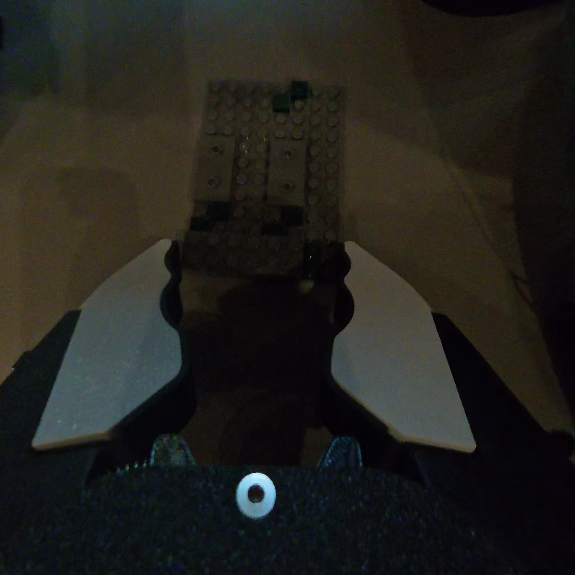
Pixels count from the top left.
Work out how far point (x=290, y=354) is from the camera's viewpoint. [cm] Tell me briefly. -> From the viewpoint of this photo, point (x=290, y=354) is 14.1 cm away.
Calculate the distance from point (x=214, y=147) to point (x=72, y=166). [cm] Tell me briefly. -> The distance separating point (x=214, y=147) and point (x=72, y=166) is roughly 6.9 cm.
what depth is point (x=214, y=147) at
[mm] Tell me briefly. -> The camera sees point (x=214, y=147) at a depth of 146 mm.
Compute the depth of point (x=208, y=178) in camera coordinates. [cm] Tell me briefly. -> Looking through the camera, point (x=208, y=178) is about 14.3 cm away.
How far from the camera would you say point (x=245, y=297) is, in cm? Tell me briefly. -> The estimated depth of point (x=245, y=297) from the camera is 14.3 cm.
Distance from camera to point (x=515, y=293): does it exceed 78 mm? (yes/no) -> yes
